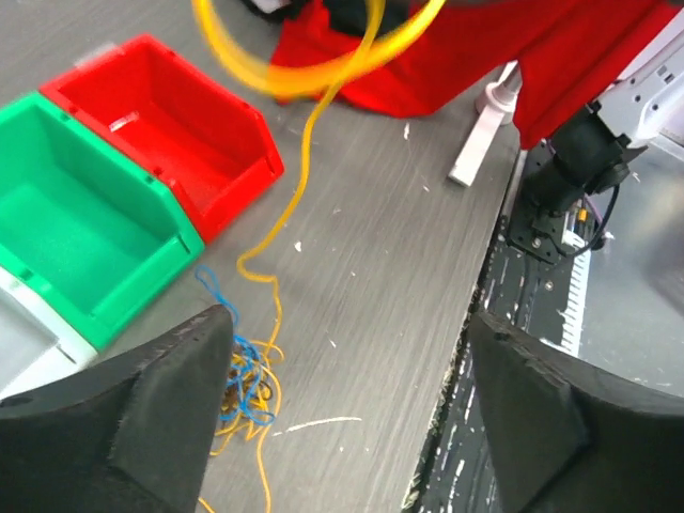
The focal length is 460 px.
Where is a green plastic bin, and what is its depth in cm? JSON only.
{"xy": [43, 214], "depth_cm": 40.7}
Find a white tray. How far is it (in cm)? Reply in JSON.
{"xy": [0, 363], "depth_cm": 34.7}
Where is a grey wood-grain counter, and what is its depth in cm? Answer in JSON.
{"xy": [385, 246], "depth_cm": 50.8}
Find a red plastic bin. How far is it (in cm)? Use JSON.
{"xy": [171, 129], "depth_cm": 49.0}
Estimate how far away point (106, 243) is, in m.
0.414
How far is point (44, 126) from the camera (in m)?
0.386
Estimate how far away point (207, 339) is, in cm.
12.5
